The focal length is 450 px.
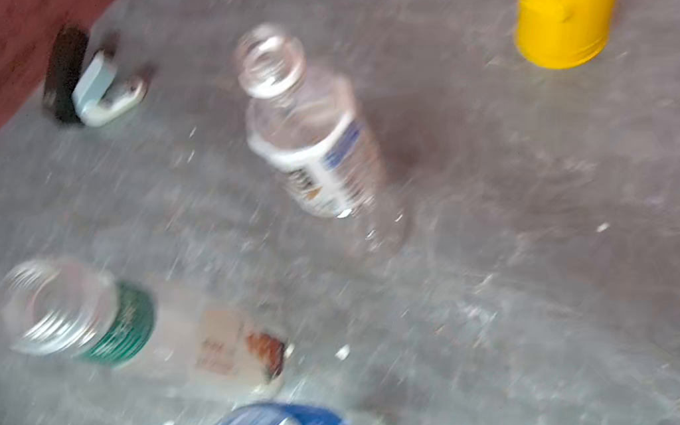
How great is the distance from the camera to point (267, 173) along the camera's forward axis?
47.9cm

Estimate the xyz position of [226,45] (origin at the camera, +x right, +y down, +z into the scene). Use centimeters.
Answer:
(-12.3, -17.9, 57.3)

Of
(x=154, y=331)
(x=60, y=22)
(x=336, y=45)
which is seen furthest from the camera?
(x=60, y=22)

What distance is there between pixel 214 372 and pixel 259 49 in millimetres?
186

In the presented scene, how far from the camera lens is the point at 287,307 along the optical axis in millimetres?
412

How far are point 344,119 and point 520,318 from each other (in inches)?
8.13

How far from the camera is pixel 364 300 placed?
0.389 meters

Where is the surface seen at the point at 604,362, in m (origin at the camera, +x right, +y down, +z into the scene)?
(0.201, 0.107, 0.302)

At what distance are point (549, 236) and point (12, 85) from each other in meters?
0.687

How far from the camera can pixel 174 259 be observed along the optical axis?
472 millimetres

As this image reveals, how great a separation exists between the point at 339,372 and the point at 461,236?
0.493 ft

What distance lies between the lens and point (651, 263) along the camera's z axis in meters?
0.318

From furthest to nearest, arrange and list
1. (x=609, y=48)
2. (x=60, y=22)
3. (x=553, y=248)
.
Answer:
(x=60, y=22)
(x=609, y=48)
(x=553, y=248)

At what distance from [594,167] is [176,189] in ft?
1.353

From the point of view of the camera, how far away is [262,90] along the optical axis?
241 millimetres

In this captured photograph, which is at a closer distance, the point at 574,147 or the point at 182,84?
the point at 574,147

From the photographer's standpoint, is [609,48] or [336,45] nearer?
[609,48]

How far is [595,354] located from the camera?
1.008 feet

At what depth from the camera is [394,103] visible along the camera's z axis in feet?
1.521

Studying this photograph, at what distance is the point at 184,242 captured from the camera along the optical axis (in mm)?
477

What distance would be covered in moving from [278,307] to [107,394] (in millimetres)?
165

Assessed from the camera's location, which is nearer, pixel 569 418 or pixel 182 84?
pixel 569 418

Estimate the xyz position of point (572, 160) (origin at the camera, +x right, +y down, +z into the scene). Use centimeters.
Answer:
(21.1, -4.5, 37.6)
